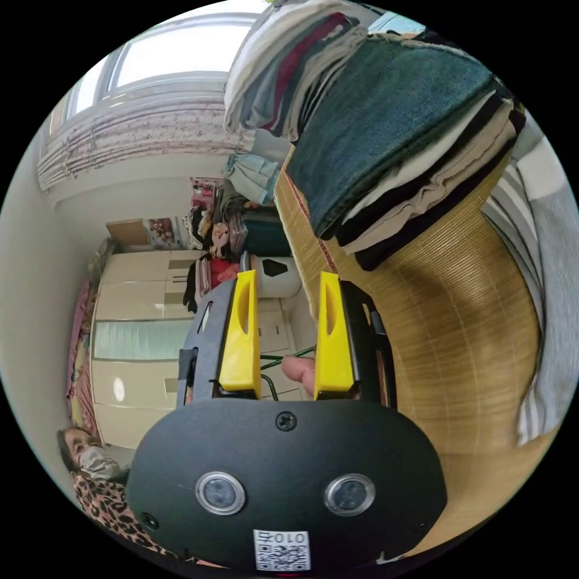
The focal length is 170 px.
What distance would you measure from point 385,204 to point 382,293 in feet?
0.595

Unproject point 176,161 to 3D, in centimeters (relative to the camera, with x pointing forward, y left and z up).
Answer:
(112.2, 113.8, 132.9)

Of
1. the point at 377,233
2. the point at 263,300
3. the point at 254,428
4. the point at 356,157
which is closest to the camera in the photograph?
the point at 254,428

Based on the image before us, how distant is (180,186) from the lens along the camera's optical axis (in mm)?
1450

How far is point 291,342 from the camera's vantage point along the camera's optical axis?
7.628ft

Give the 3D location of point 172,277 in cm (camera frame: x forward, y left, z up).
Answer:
(190.2, 155.5, 23.0)

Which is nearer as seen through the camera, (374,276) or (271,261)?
(374,276)

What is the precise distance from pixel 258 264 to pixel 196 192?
118.6cm

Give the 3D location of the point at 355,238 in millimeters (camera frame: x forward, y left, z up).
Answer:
(275, -114, 100)

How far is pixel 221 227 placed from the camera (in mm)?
1625

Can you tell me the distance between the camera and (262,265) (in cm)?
179.1

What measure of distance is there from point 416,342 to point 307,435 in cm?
31.7

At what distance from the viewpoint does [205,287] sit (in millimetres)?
1609

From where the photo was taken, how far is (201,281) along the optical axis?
163.4 cm

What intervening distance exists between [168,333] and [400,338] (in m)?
2.177

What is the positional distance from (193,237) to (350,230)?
195.3 cm

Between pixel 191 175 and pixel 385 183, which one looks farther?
pixel 191 175

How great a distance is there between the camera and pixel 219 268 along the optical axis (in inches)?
71.33

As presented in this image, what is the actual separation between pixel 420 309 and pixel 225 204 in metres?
1.684

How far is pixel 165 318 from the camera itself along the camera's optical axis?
169.7 centimetres

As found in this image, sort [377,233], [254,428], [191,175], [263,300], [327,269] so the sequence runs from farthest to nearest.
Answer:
[263,300]
[191,175]
[327,269]
[377,233]
[254,428]

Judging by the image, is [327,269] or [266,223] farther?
[266,223]

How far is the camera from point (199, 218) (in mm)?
1622
